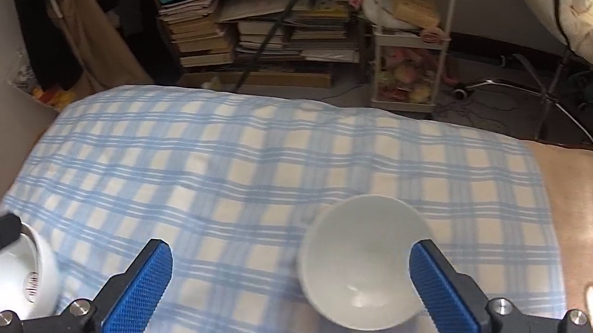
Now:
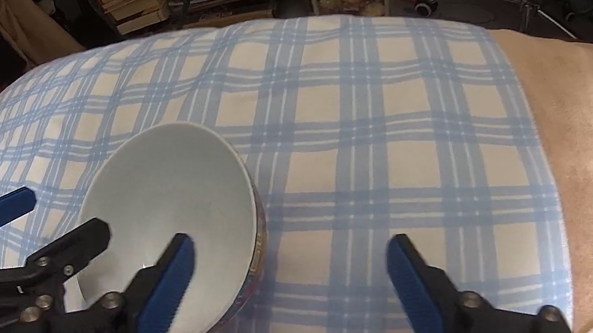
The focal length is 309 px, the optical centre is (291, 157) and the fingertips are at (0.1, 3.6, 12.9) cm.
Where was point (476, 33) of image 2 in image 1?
[521, 149]
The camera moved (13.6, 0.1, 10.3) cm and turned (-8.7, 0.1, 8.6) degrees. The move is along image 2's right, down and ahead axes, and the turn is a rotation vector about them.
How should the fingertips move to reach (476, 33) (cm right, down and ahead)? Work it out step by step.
Match in image 1: (521, 149)
Lens distortion: too large to triangulate
Estimated depth ≈ 21.1 cm
Right of the camera ≈ 15.6 cm
Down from the camera ≈ -10.5 cm
From the fingertips = (right, down, depth) - fingertips = (15.6, -10.5, 21.1) - (0.1, 3.6, 12.9) = (15.5, -14.1, 8.2) cm
Between the fingers? no
